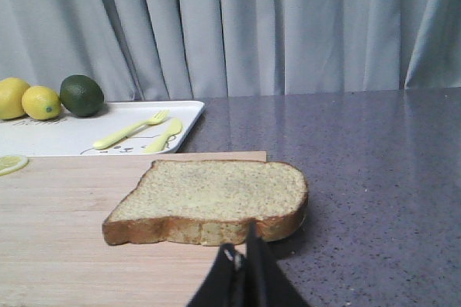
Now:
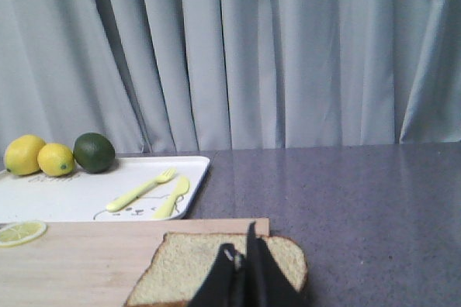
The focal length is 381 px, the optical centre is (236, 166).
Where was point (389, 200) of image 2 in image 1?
[395, 137]
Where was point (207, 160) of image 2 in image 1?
[201, 104]
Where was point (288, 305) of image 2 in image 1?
on the gripper
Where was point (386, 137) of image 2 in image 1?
[390, 82]
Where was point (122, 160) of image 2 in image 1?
[111, 105]
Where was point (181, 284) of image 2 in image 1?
[169, 203]
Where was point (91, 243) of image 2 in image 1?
[75, 174]
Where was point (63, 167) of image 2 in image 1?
[48, 110]
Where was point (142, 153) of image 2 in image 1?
[133, 100]
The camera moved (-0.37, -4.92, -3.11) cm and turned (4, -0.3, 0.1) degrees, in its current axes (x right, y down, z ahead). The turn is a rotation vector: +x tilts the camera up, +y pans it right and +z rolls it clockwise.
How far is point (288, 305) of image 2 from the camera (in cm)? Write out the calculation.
In image 1: it moves with the camera, so can't triangulate
Estimated depth ≈ 7.8 cm
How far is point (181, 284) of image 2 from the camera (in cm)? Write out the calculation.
In image 1: (169, 203)
Lens distortion: small
With the camera's turn undone = (169, 203) rotated by (-4, 0.3, -0.1) degrees = (171, 230)
Parallax in y = 230 - 284 = -54 px
Pixels from centre = 230 - 166 = 64 px
Depth = (focal length · move down - pixels from centre · move ahead) / parallax = (381 · (-4.92) - 64 · (-3.11)) / (-54) = (-1874.52 - (-199.04)) / (-54) = -1675.48 / (-54) = 31.0 cm
